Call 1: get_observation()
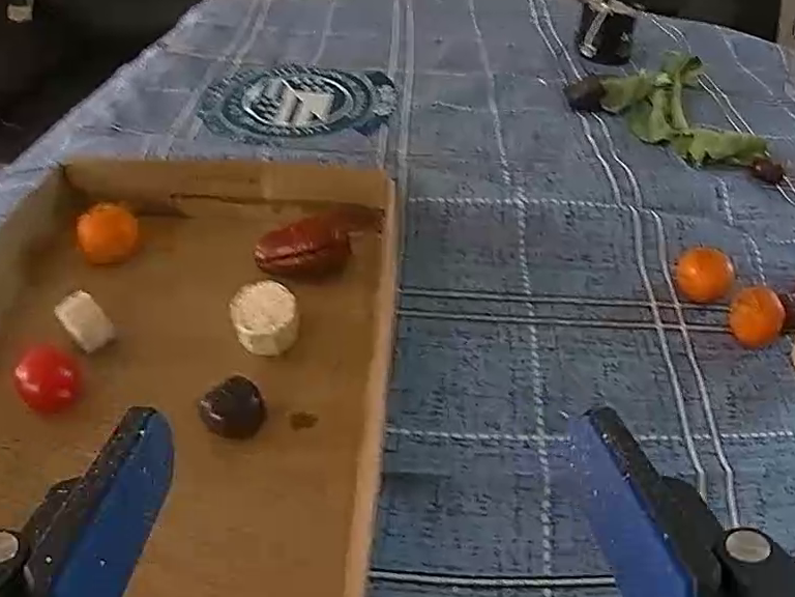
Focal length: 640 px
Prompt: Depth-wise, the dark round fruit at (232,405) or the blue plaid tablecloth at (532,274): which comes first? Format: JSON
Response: {"estimate": "dark round fruit"}

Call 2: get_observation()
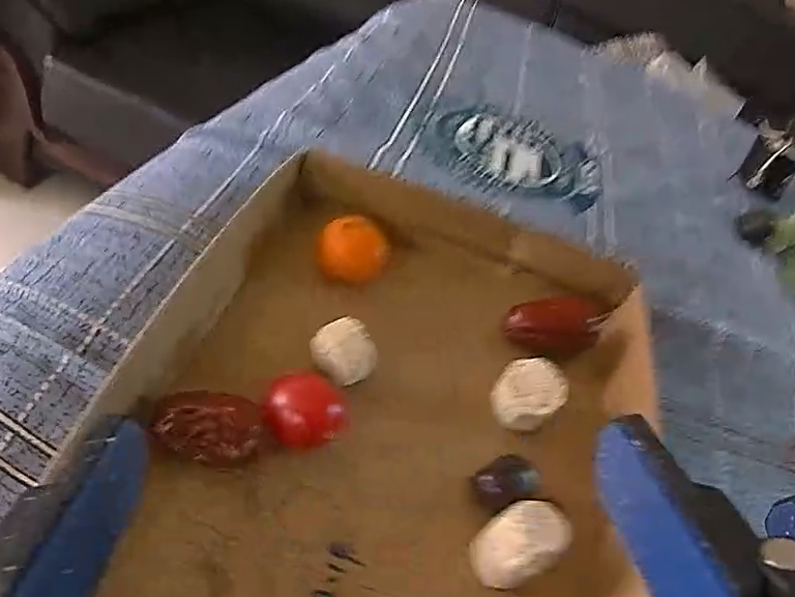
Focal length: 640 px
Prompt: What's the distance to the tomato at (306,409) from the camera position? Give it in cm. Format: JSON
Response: {"estimate_cm": 23.0}

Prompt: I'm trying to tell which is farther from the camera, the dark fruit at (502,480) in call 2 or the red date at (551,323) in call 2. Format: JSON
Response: {"estimate": "red date"}

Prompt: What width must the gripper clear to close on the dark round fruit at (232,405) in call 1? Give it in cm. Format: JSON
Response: {"estimate_cm": 2.6}

